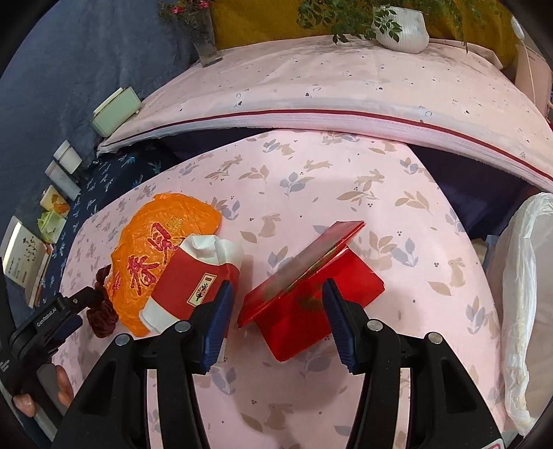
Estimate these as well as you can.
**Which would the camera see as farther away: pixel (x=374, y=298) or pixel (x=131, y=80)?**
pixel (x=131, y=80)

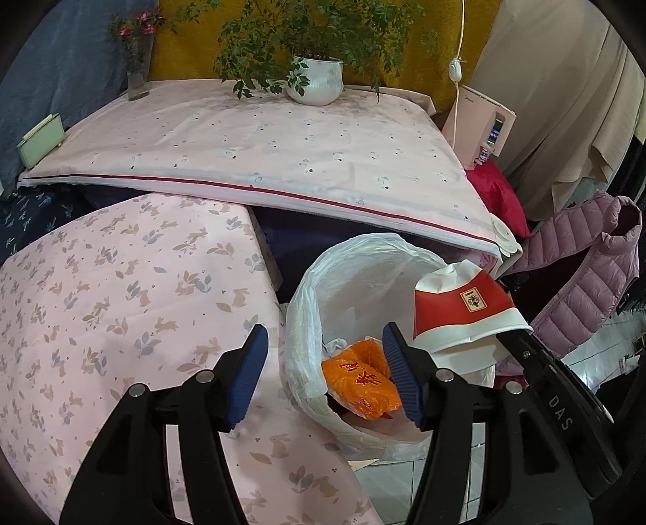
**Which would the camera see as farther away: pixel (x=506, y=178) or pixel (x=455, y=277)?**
pixel (x=506, y=178)

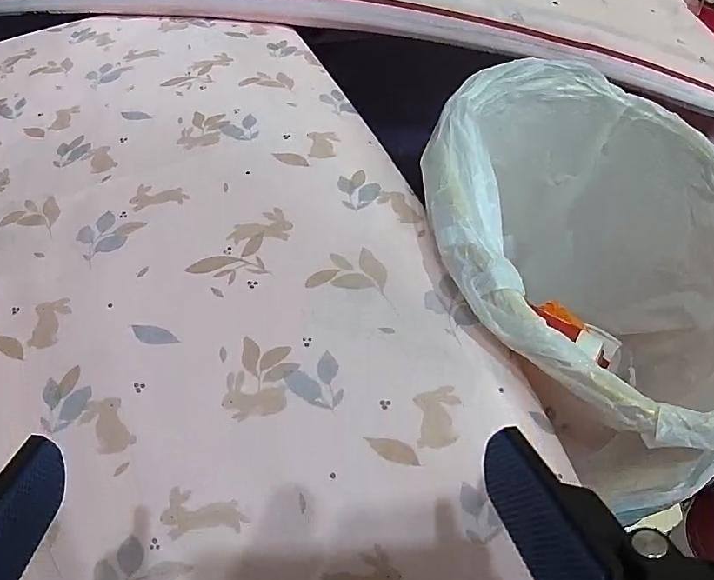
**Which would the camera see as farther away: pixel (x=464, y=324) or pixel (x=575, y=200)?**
pixel (x=575, y=200)

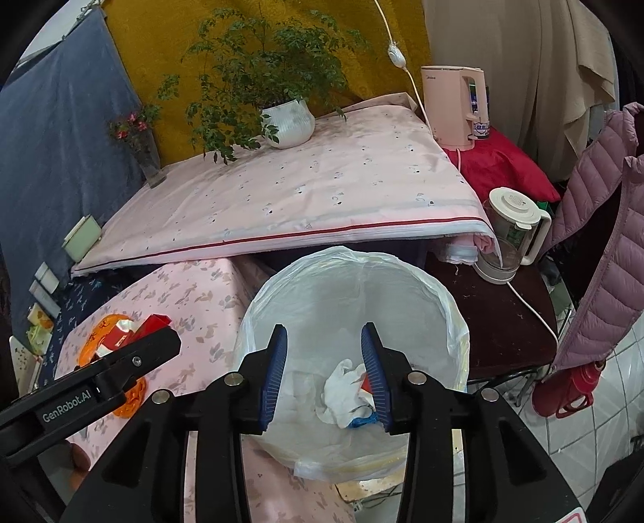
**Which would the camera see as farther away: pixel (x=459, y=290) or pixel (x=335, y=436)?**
pixel (x=459, y=290)

